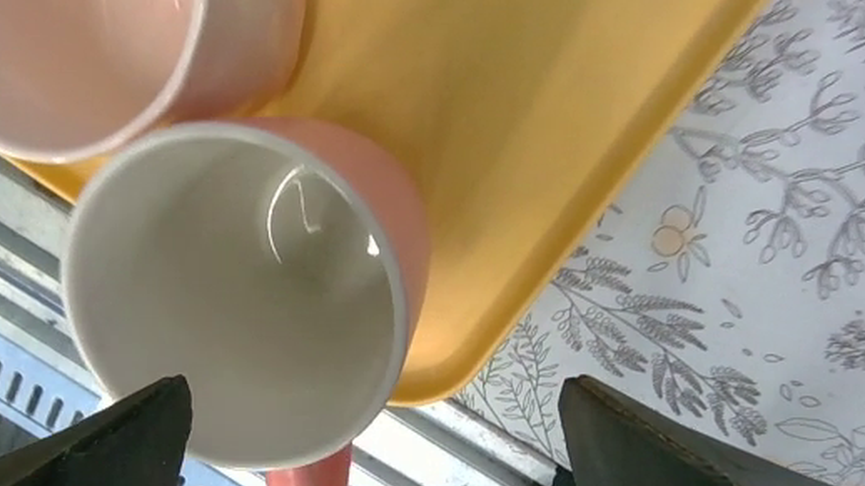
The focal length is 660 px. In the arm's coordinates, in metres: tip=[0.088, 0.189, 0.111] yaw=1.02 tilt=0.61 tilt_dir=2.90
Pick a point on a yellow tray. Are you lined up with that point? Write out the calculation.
Yellow tray: pixel (518, 45)
Going straight down, the gripper lands at: (375, 393)
Gap right in the image ≈ 0.026 m
Gap up in the image ≈ 0.082 m
Image right, in the arm's axes = (cos(yaw), sin(yaw)) = (cos(1.02), sin(1.02)) = (0.523, 0.852)
Image up, in the arm's axes = (-sin(yaw), cos(yaw)) = (-0.852, 0.523)
Move = gap right * image right + gap up * image up = 0.026 * (0.523, 0.852) + 0.082 * (-0.852, 0.523) = (-0.056, 0.065) m
New position = tip + move = (0.088, 0.189) + (-0.056, 0.065) = (0.032, 0.254) m
Distance to move = sqrt((-0.056)^2 + 0.065^2) = 0.086 m
Lined up (within 0.02 m)? 0.086 >= 0.02, so no
